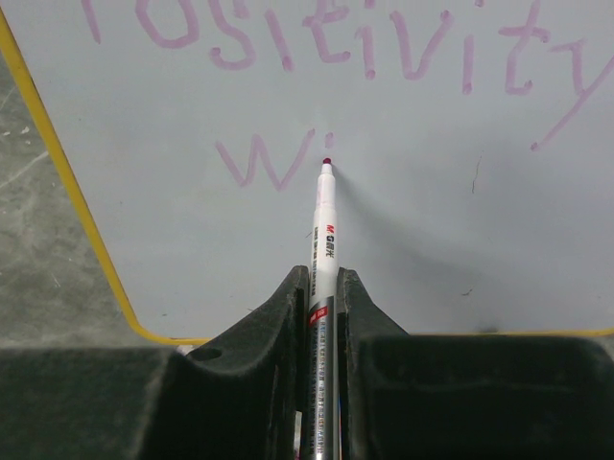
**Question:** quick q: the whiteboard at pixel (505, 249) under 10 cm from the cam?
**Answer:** no

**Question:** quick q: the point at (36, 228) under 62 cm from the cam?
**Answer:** yes

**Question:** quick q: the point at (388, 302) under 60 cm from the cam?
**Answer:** yes

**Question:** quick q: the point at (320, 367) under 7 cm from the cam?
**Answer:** no

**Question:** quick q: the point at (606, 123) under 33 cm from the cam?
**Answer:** yes

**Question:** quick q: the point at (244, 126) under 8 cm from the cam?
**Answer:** no

